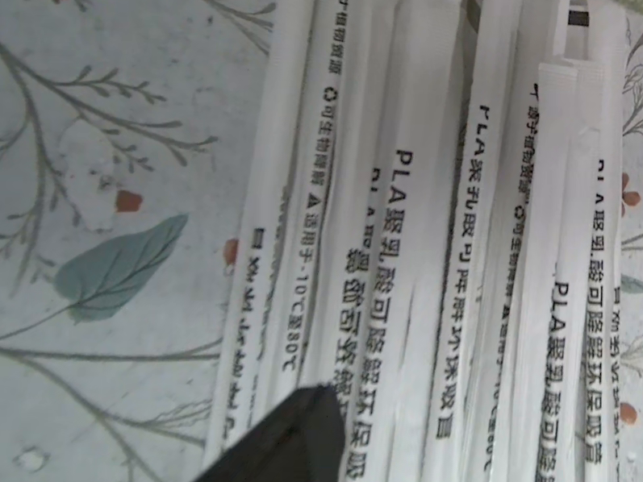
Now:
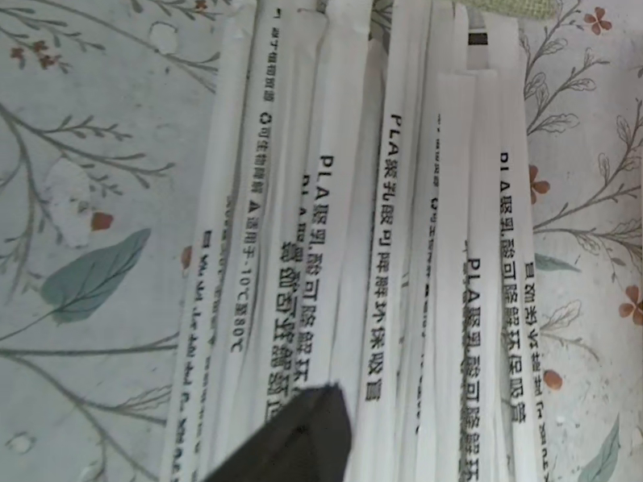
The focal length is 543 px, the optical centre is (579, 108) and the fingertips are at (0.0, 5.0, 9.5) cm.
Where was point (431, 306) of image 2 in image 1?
[511, 332]
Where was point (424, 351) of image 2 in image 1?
[499, 381]
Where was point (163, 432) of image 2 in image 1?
[201, 454]
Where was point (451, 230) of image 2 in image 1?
[539, 249]
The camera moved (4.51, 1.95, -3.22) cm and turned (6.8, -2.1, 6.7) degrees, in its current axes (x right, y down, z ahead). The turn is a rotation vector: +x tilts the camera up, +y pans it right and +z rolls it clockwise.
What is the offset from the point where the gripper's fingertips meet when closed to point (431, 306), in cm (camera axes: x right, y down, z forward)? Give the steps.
Match in image 1: (511, 332)
Lens distortion: small
Corrected for the turn = (511, 332) rotated by (-6.8, 2.1, -6.7) degrees = (560, 416)
Disparity in x = 560 − 431 = 129 px
Pixels from centre = 560 − 579 = -19 px
Depth = (focal length × move right − pixels from centre × move ahead) ÷ disparity = (543 × 4.51 − (-19) × (-3.22)) ÷ 129 = (2448.93 − 61.18) ÷ 129 = 2387.75 ÷ 129 = 18.5 cm
Right of the camera ≈ -5.0 cm
Down from the camera ≈ 6.3 cm
Offset = (right, down, depth) − fingertips = (-5.0, 6.3, 18.5) − (0.0, 5.0, 9.5) = (-5.0, 1.3, 9.0) cm
If I closed now, would that point be between the fingertips? no
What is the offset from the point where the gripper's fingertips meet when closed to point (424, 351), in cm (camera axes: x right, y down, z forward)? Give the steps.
Match in image 1: (499, 381)
Lens distortion: small
Corrected for the turn = (499, 381) rotated by (-6.8, 2.1, -6.7) degrees = (553, 473)
Disparity in x = 553 − 424 = 129 px
Pixels from centre = 553 − 579 = -26 px
Depth = (focal length × move right − pixels from centre × move ahead) ÷ disparity = (543 × 4.51 − (-26) × (-3.22)) ÷ 129 = (2448.93 − 83.72) ÷ 129 = 2365.21 ÷ 129 = 18.3 cm
Right of the camera ≈ -5.2 cm
Down from the camera ≈ 7.7 cm
Offset = (right, down, depth) − fingertips = (-5.2, 7.7, 18.3) − (0.0, 5.0, 9.5) = (-5.2, 2.7, 8.8) cm
If I closed now, would that point be between the fingertips? no
